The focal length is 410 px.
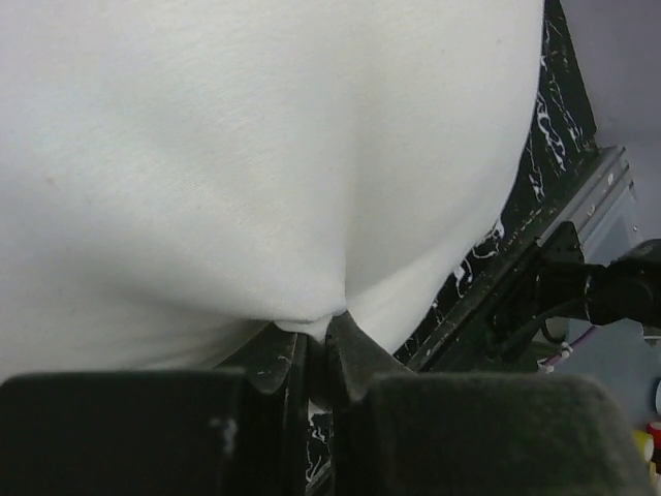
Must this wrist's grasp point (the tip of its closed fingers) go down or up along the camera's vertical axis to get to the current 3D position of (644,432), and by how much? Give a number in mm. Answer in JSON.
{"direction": "down", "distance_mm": 282}

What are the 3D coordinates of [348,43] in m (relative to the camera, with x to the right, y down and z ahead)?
(0.006, -0.053, 0.102)

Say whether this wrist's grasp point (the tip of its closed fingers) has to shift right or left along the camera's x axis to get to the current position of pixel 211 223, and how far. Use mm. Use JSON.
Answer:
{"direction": "left", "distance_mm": 24}

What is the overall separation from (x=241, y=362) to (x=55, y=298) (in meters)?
0.05

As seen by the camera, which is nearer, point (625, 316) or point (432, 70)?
point (432, 70)

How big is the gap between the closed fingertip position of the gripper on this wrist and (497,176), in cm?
8.3

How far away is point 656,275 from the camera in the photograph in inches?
14.06

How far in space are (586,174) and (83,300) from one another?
62.5 cm

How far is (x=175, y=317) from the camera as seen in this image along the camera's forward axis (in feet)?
0.34

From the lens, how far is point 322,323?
108mm

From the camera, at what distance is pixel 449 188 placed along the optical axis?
0.14 metres

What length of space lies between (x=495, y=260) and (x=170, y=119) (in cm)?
40.9

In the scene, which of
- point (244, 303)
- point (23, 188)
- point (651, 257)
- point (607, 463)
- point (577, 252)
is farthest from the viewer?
point (577, 252)

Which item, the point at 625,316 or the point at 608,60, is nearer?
the point at 625,316

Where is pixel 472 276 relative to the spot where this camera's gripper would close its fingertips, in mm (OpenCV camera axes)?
(153, 7, 260)

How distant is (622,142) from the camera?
58.4 cm

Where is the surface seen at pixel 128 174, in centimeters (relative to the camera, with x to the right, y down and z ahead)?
(-4.0, -1.6, 8.4)

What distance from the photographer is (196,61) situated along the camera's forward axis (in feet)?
0.28

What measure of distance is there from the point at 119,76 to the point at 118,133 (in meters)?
0.01

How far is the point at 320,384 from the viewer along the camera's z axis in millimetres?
101

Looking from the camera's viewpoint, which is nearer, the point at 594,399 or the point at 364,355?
the point at 594,399

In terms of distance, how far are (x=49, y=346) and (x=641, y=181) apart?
75.4 centimetres

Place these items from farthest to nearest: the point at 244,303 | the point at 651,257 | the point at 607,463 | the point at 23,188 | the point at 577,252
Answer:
the point at 577,252 > the point at 651,257 > the point at 244,303 > the point at 23,188 > the point at 607,463

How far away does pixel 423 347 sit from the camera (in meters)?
0.37

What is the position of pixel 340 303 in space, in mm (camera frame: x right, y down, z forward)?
(5, 15, 116)

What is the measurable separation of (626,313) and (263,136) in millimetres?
414

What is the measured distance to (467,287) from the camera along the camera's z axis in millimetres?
406
